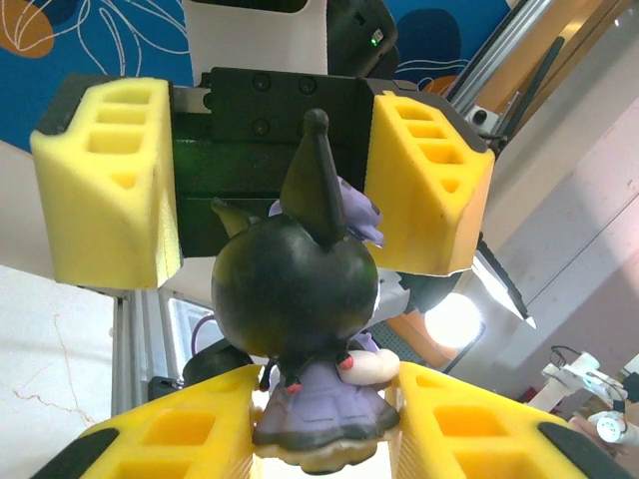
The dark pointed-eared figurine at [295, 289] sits 2.6 in from the camera.
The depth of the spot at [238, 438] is 2.5 in.
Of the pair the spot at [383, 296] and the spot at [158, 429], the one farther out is the spot at [383, 296].
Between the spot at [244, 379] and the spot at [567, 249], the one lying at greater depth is the spot at [567, 249].
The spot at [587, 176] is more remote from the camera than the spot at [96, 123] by 73.8 in.
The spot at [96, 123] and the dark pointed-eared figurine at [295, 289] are 2.4 in apart.
